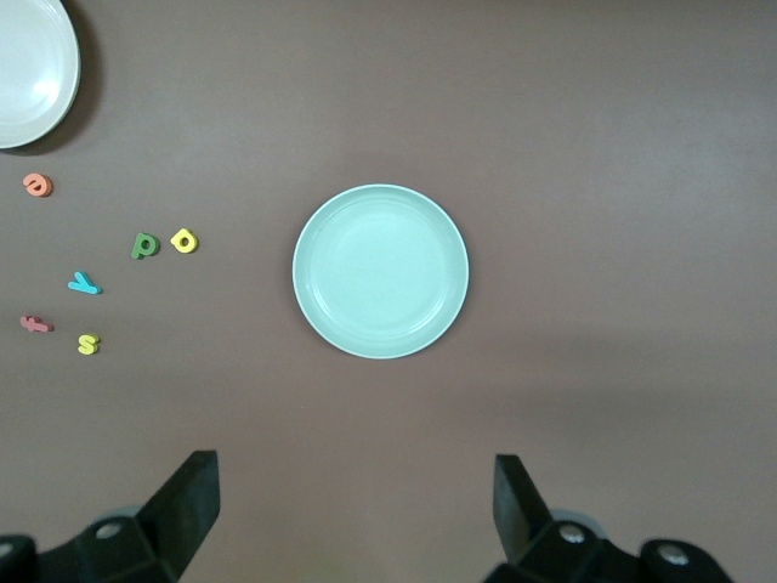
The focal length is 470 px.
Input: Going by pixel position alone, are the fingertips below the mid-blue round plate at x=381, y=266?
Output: Yes.
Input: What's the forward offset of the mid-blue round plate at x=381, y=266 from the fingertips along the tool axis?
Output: 0.395 m.
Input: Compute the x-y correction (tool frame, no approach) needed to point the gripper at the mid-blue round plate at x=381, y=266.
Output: Right by 0.003 m, up by 0.046 m.
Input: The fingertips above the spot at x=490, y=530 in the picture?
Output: Yes.
